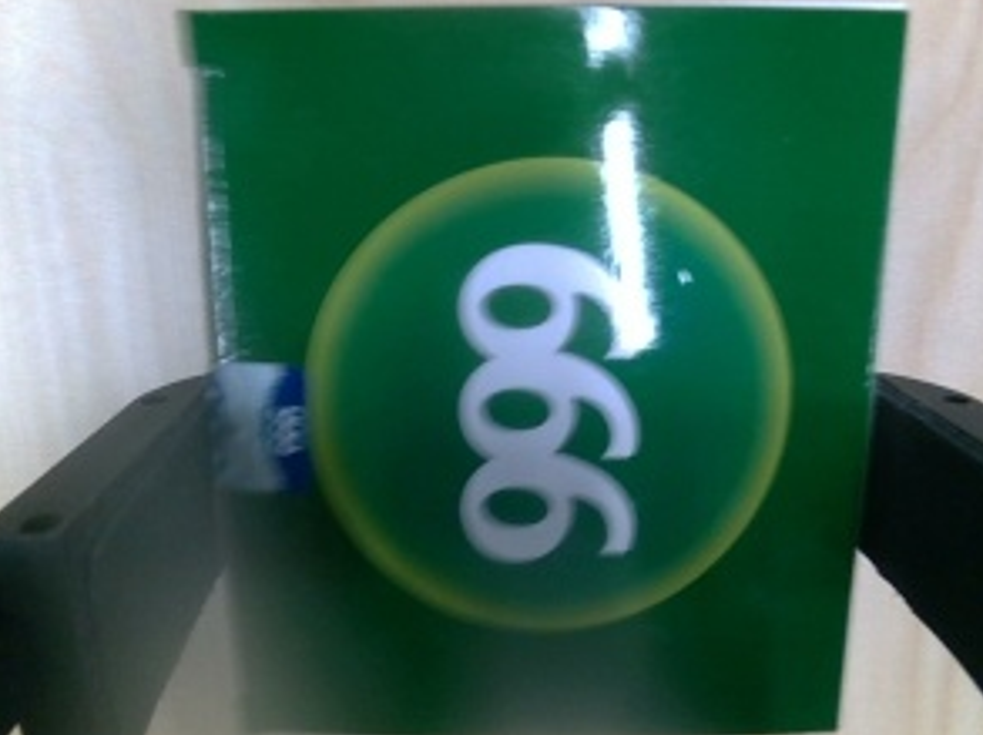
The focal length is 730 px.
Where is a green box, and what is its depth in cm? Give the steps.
Location: (545, 199)
Endpoints: (219, 372), (870, 372)
Apparent size = 870 - 219 = 651 px
Physical size ~ 7.3 cm
Distance from the camera = focal length * physical size / apparent size = 730 * 7.3 / 651 = 8.2 cm
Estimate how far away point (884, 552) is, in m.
0.086
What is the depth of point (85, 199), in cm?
15.4
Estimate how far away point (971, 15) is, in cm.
14.1
